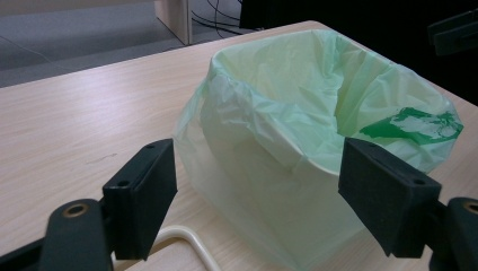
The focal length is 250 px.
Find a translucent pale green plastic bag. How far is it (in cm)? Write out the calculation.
Location: (298, 90)
Edges: (221, 211), (382, 57)
Size in pixels = √((382 − 221)² + (211 − 57)²) = 223 px
Physical size ≈ 22.8 cm
Depth = focal length × physical size / size in pixels = 250 × 22.8 / 223 = 25.6 cm
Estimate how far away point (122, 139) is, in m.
0.321
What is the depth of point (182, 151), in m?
0.215
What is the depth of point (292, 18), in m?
1.544
